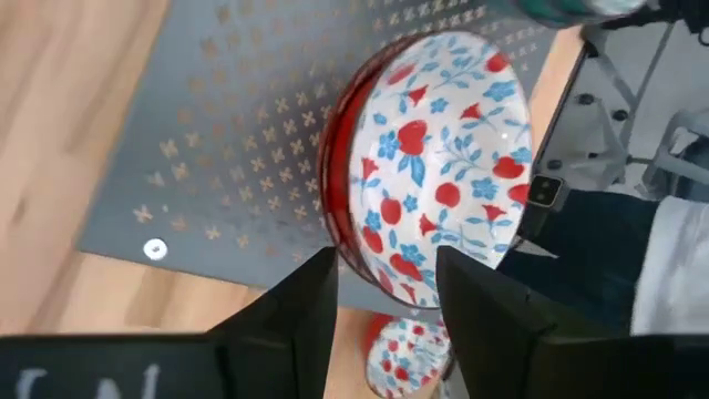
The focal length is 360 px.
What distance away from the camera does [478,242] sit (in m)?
0.189

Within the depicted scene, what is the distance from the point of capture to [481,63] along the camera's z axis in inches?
6.22

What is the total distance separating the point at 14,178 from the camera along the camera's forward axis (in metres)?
0.247

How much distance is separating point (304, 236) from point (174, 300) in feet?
0.629

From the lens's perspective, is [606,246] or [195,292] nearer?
[195,292]

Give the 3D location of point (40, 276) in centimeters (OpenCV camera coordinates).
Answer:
(-24.0, 5.5, 26.9)

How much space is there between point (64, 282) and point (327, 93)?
0.849ft

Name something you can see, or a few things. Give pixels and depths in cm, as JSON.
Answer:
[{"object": "red-flowered mini bowl", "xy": [444, 166], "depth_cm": 19.6}]

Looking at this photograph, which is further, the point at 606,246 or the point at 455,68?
the point at 606,246

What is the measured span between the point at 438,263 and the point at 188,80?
0.134 m

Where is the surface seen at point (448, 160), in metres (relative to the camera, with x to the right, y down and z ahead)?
(0.049, -0.024, 0.195)

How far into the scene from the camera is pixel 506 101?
0.174 meters

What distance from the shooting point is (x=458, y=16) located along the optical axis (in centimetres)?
22.5

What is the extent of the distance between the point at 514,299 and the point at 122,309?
1.100 feet

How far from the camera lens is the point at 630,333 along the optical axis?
0.657 m

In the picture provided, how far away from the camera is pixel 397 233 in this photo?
183mm

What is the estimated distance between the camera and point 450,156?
7.67 inches

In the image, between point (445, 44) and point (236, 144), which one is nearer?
point (445, 44)
